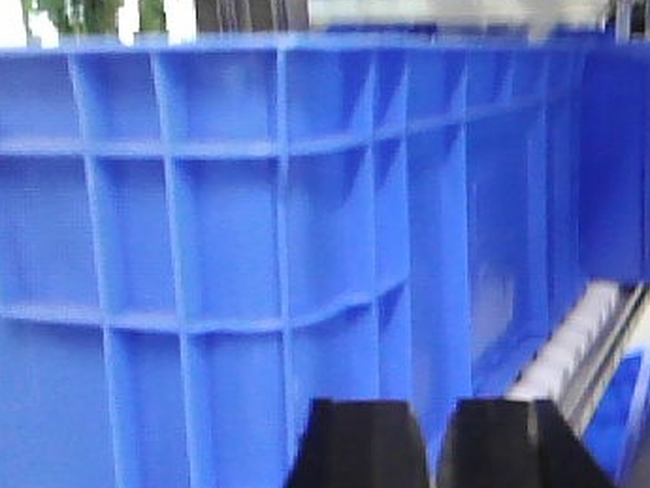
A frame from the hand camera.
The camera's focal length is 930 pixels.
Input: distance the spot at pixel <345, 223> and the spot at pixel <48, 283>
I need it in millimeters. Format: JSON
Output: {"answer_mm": 94}
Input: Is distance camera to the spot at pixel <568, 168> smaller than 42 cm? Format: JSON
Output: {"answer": false}
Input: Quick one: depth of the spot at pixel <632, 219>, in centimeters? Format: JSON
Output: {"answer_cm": 62.9}
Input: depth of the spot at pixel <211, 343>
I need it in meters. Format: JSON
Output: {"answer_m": 0.281}
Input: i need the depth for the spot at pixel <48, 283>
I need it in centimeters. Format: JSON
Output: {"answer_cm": 30.3}
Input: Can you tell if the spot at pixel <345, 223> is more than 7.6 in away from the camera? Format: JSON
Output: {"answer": true}
